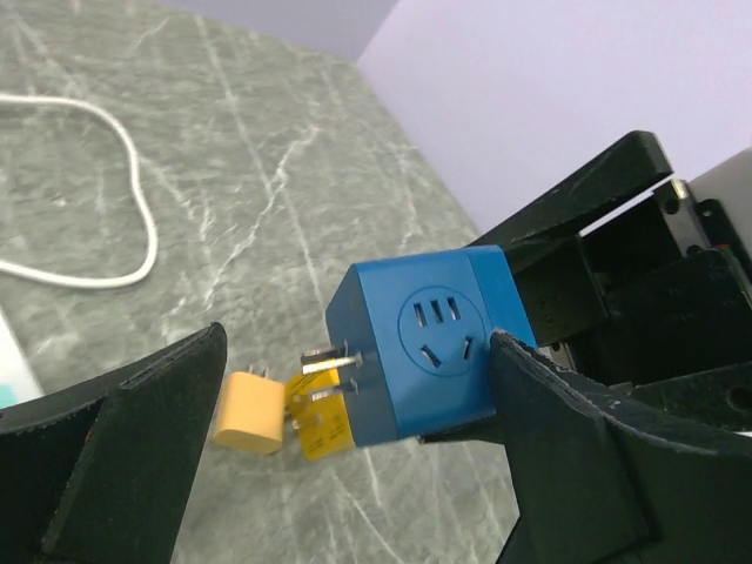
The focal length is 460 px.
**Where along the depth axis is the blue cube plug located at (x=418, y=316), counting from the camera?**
Approximately 15.2 centimetres.

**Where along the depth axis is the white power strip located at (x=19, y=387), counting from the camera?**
Approximately 22.0 centimetres.

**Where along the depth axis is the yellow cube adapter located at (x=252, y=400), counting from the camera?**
Approximately 30.2 centimetres.

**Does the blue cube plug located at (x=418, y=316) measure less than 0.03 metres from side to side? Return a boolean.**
False

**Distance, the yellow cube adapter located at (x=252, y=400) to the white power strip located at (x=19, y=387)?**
I'd say 12.6 centimetres.

